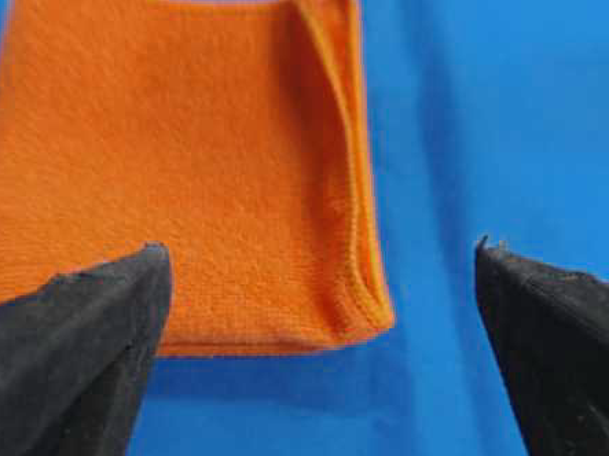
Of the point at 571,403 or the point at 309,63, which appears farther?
the point at 309,63

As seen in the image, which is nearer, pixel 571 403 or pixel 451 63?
pixel 571 403

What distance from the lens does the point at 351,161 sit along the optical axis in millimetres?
310

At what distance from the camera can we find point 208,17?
35.5 cm

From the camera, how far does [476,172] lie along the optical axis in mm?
340

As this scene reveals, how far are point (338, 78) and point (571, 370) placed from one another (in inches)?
9.25

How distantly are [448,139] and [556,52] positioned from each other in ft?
0.209

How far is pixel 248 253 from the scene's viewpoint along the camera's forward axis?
315 millimetres

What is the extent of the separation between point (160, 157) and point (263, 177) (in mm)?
40

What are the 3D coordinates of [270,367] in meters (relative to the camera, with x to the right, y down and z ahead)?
(-0.012, 0.049, 0.305)

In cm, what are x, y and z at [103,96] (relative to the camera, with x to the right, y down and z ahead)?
(-7.8, -5.1, 33.9)

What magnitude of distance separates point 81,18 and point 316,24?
93mm

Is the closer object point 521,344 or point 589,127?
point 521,344

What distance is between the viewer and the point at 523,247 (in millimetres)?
327

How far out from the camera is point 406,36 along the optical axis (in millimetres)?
365

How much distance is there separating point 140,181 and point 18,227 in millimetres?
48

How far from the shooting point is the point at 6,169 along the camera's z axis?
31.8cm

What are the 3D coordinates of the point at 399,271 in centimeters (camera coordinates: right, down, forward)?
(3.5, 1.6, 32.1)

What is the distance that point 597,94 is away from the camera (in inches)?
14.07

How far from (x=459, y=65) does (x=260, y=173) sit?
3.84 inches

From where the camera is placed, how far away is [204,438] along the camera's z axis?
0.965ft
